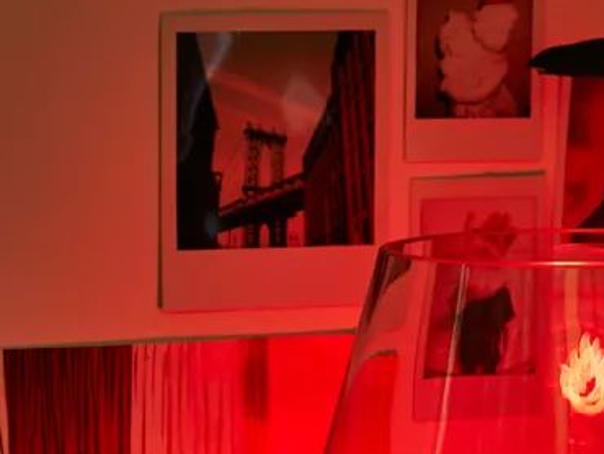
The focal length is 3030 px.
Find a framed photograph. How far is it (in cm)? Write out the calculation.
Position in the image: (271, 157)
Edges: (255, 304), (286, 15)
Span in pixels = √((286 - 255)² + (304 - 15)²) = 291 px
Actual span ≈ 11.3 cm
Depth = focal length × actual span / span in pixels = 3030 × 11.3 / 291 = 117.7 cm
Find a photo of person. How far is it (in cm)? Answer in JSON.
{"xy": [472, 44], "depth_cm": 119.1}
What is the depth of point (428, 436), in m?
0.99
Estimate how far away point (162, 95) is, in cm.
115.5
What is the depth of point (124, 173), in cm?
115.3
